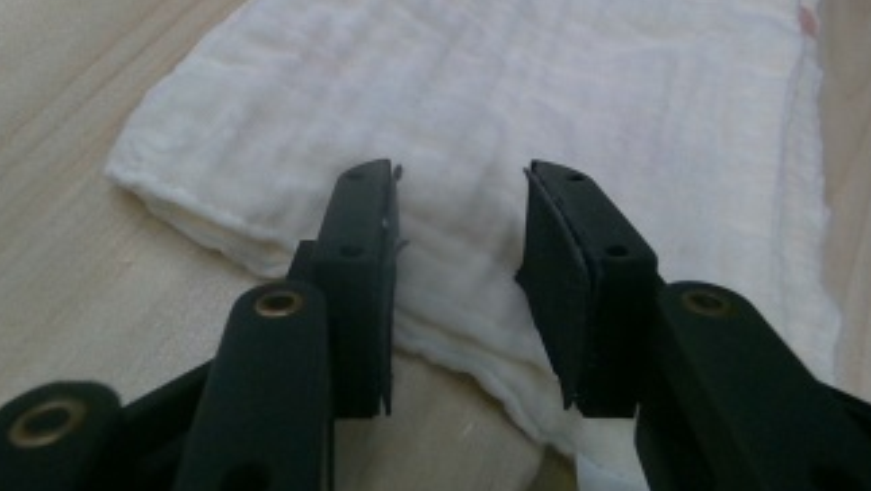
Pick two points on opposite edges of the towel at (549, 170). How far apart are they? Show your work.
Actual size ≈ 16.8 cm
Opposite edges: (106, 168), (821, 172)
Size in pixels = √((821 - 106)² + (172 - 168)²) = 715 px
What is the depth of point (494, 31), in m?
0.150
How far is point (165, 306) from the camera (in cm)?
10.4
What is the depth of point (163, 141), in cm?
11.5
